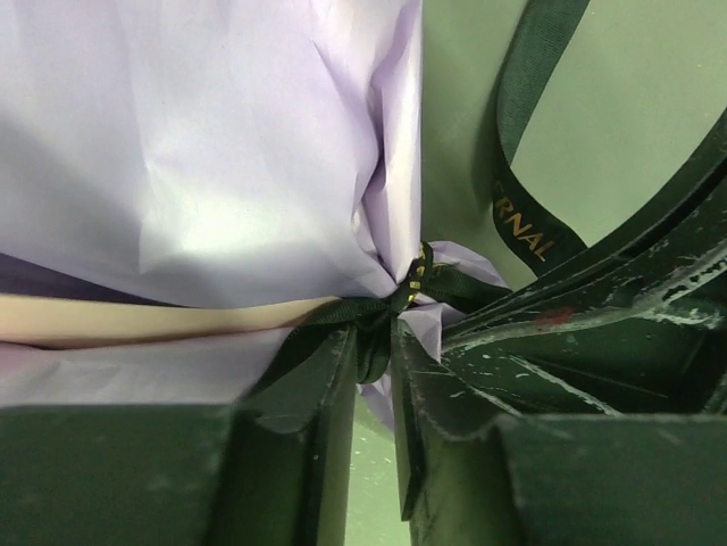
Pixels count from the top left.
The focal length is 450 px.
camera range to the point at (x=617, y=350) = 11.9 cm
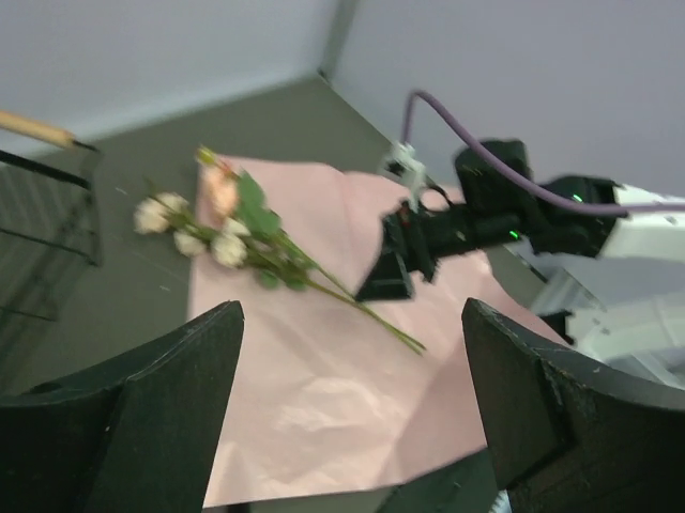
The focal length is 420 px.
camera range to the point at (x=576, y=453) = 7.3 cm
